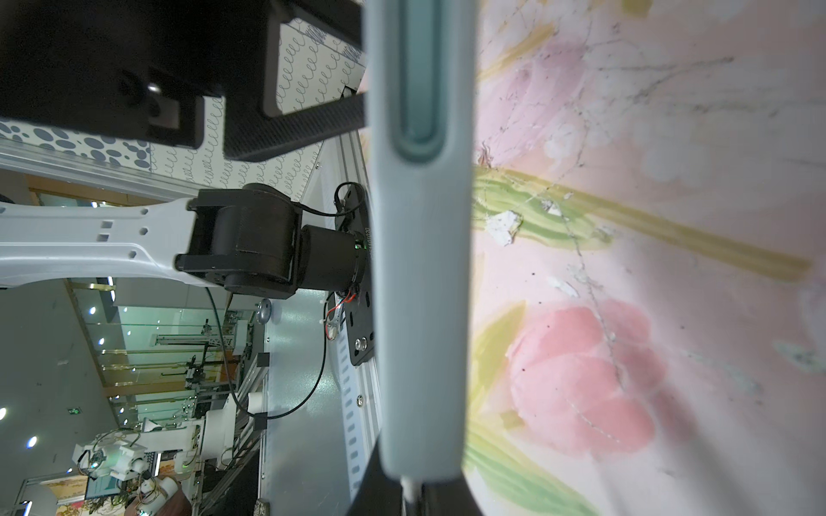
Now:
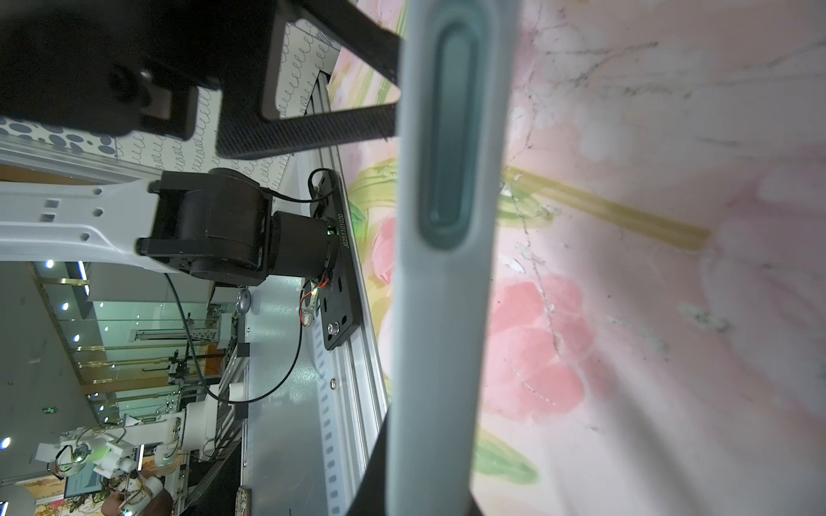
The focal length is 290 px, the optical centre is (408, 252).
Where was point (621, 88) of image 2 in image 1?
[690, 105]
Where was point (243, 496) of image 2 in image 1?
[262, 510]
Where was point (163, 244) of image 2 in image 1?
[198, 259]
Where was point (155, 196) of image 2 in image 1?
[192, 214]
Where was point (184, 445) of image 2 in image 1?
[202, 453]
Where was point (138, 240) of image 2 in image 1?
[177, 256]
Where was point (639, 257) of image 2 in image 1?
[719, 287]
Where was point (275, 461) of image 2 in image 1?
[296, 475]
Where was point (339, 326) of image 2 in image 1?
[367, 341]
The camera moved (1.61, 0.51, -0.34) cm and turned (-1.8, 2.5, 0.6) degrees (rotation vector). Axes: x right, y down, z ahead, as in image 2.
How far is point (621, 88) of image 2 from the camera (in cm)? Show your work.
Match in image 1: (690, 105)
Lens distortion: small, but non-square pixels can throw off triangulation
Depth by eye ≈ 11.5 cm
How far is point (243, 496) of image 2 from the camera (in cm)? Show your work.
Match in image 1: (262, 510)
Lens distortion: small, but non-square pixels can throw off triangulation
Depth by eye ≈ 50.0 cm
